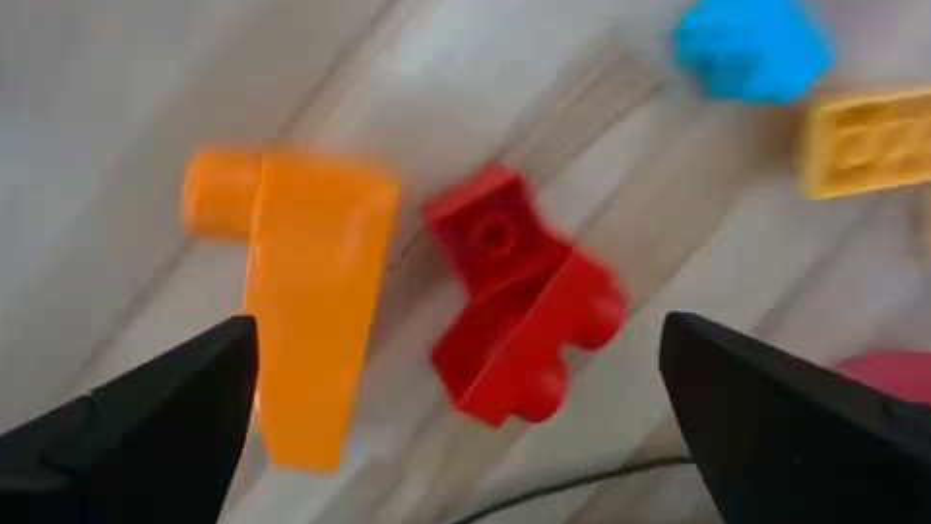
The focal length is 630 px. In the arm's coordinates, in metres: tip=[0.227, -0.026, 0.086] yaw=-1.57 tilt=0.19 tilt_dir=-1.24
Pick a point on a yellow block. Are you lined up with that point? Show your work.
Yellow block: pixel (897, 136)
Where the gripper would land: (400, 229)
Error right in the picture ≈ 0.173 m
Error up in the picture ≈ 0.019 m
Picture right, in the arm's axes = (cos(yaw), sin(yaw)) = (cos(-1.57), sin(-1.57)) = (0.001, -1.000)
Picture up, in the arm's axes = (-sin(yaw), cos(yaw)) = (1.000, 0.001)
Move = error right * picture right + error up * picture up = 0.173 * (0.001, -1.000) + 0.019 * (1.000, 0.001) = (0.019, -0.173) m
New position = tip + move = (0.227, -0.026) + (0.019, -0.173) = (0.246, -0.199) m
Length of the move = sqrt(0.019^2 + (-0.173)^2) = 0.174 m
Lined up (within 0.02 m)? 0.174 >= 0.02, so no
